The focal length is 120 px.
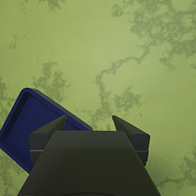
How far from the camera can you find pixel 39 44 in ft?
0.719

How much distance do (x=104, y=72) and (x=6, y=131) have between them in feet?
0.714

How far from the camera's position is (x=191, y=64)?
18.1 cm

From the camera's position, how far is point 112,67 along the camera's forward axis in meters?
0.198

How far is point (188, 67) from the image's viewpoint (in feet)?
0.596

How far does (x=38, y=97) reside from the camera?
195mm

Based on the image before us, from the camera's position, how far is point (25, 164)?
197mm

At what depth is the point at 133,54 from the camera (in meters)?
0.193

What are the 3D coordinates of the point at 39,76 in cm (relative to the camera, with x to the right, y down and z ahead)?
(-11.4, -4.1, 21.7)

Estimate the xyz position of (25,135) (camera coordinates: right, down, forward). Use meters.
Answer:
(-0.141, 0.074, 0.215)

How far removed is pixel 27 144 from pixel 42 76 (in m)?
0.135

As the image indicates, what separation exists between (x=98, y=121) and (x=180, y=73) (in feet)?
0.467

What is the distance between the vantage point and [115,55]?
0.198 metres
